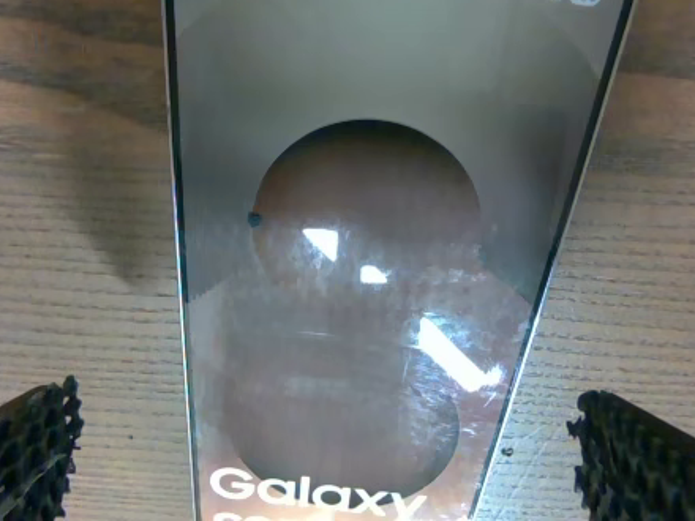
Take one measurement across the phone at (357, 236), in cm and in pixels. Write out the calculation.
Real size: about 8.3 cm
Edge pixels: (177, 236), (561, 236)
Size in pixels = 561 - 177 = 384 px
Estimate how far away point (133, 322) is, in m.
0.124
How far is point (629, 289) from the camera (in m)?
0.116
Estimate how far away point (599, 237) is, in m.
0.111
